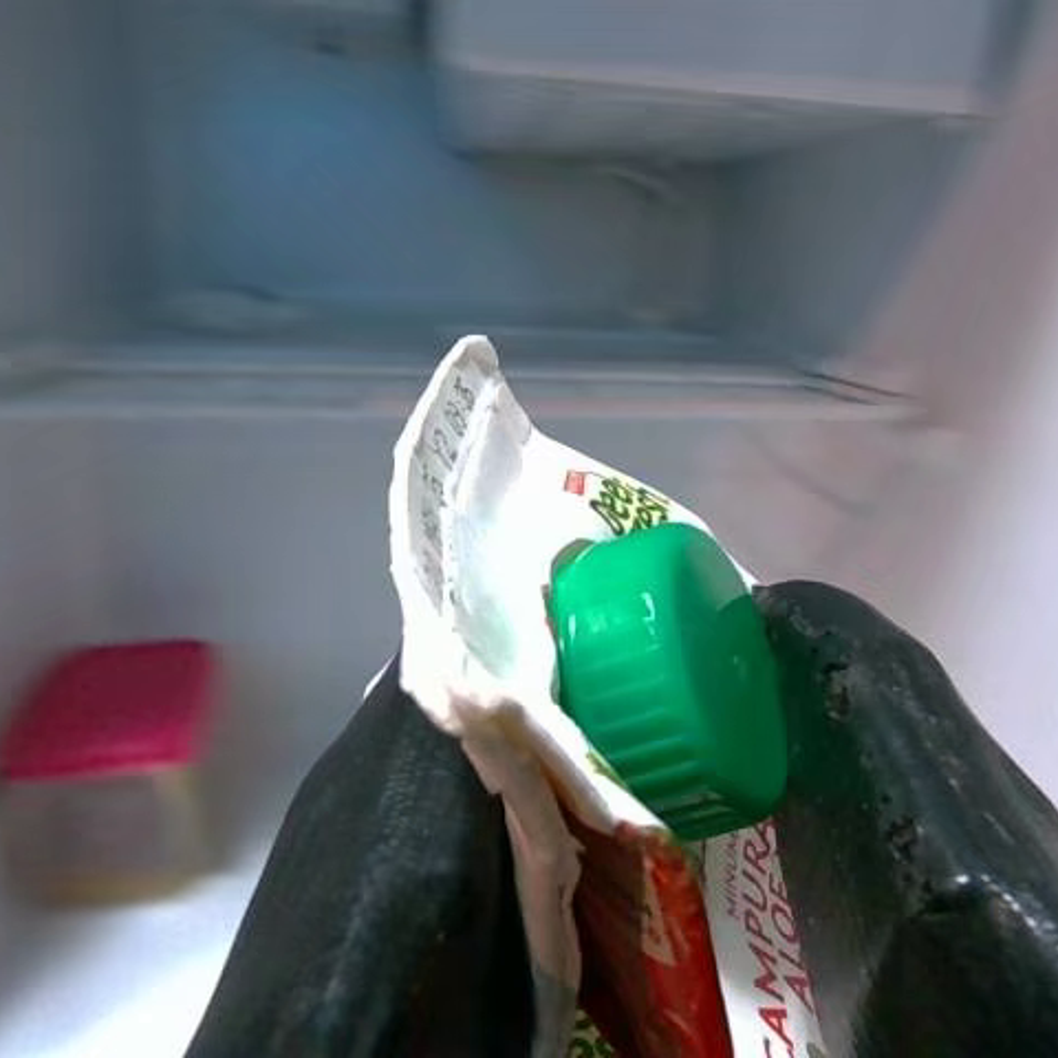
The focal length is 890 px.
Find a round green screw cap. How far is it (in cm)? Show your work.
Position in the image: (660, 638)
Edges: (627, 536), (709, 836)
Span in pixels = sqrt((709 - 627)^2 + (836 - 536)^2) = 311 px
True span ≈ 2.6 cm
Depth = focal length * true span / span in pixels = 890 * 2.6 / 311 = 7.4 cm
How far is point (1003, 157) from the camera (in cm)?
25.9
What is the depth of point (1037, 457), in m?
0.25
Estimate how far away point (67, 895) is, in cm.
31.6
